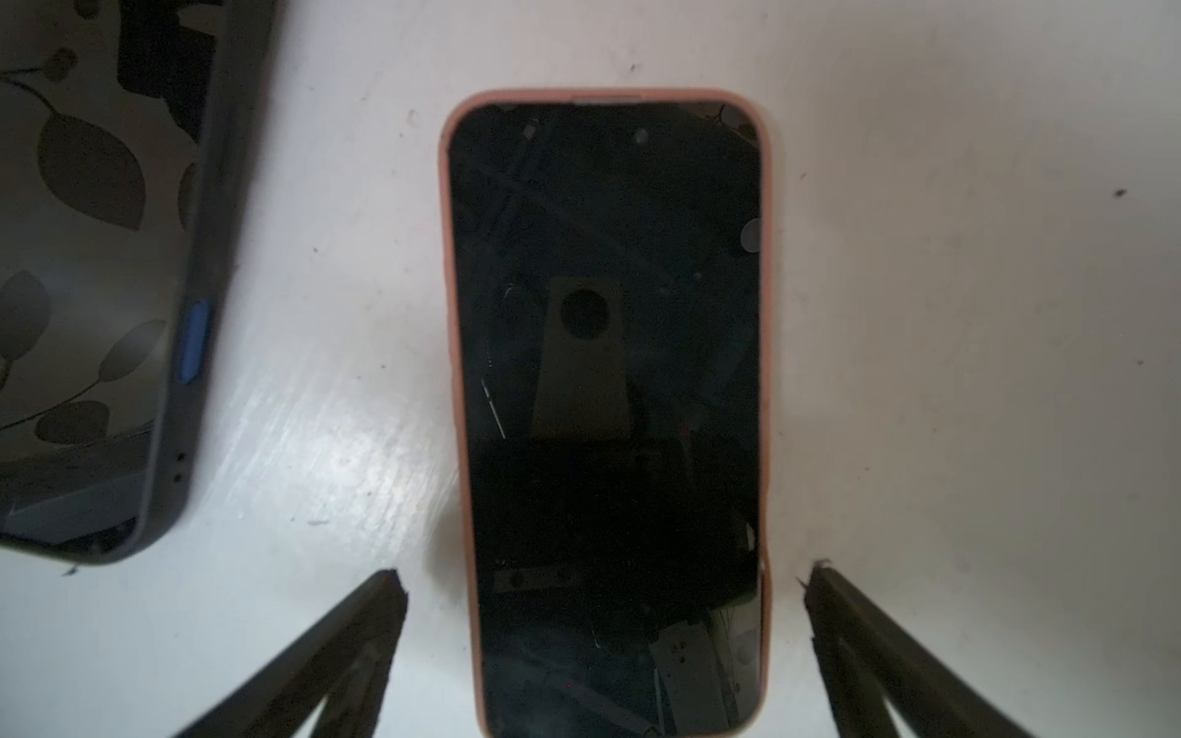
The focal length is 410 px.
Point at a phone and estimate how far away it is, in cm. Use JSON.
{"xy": [607, 384], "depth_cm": 10.1}
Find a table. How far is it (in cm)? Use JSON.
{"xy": [959, 319], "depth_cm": 11.3}
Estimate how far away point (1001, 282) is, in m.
0.11
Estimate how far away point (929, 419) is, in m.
0.12
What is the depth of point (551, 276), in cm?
9.8
